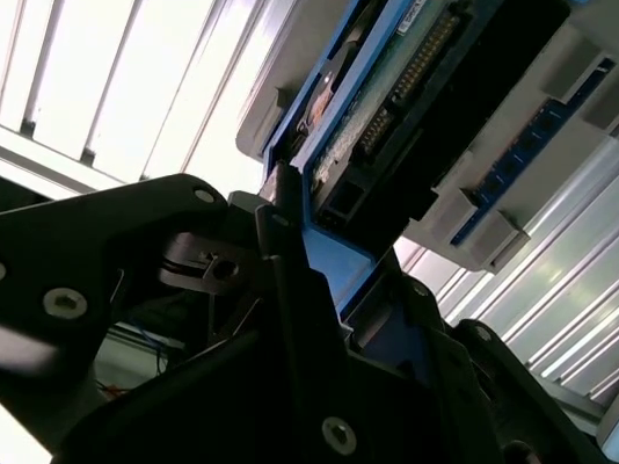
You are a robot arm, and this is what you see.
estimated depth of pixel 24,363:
0.06m
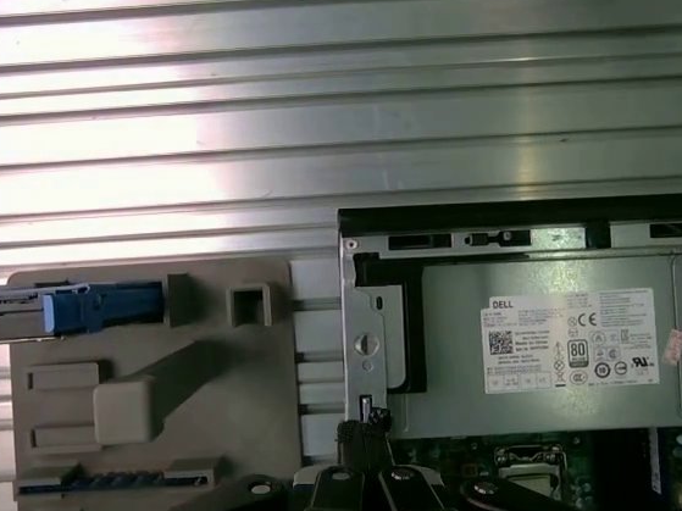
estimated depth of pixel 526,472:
0.35m
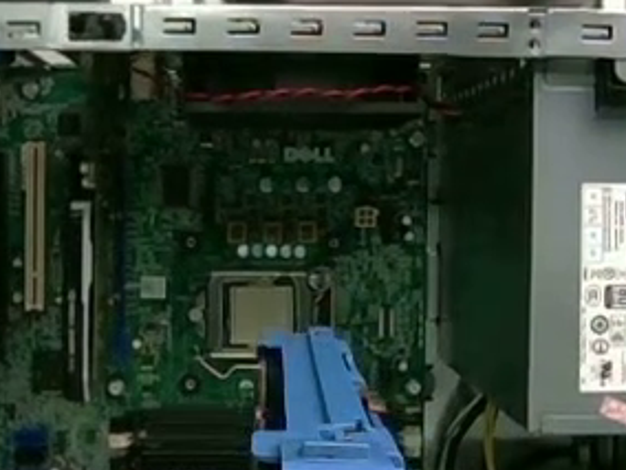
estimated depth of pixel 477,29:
0.31m
